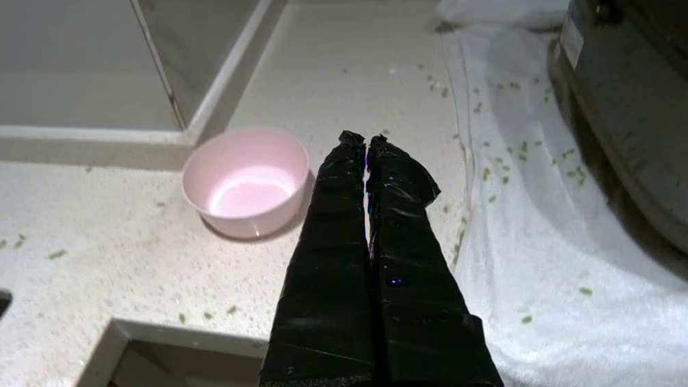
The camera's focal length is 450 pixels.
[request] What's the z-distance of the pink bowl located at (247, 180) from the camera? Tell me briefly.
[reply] Maybe 45.9 cm.
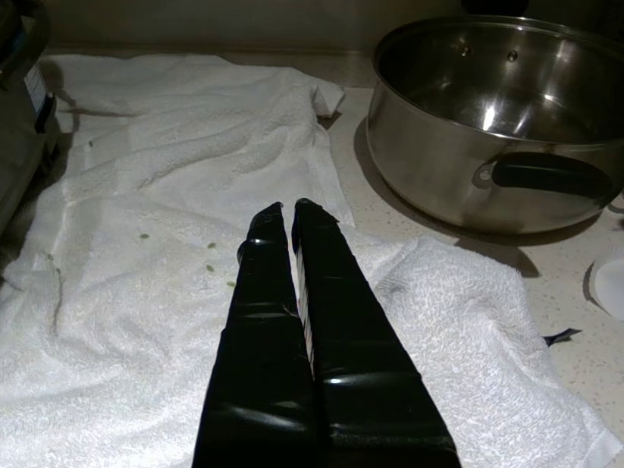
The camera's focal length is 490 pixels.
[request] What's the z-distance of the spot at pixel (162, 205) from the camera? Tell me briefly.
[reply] Maybe 43.8 cm.
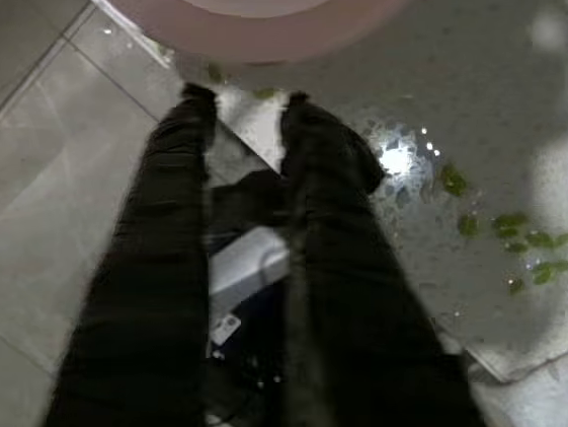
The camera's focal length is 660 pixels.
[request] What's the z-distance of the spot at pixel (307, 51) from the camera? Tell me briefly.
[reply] Maybe 21.8 cm.
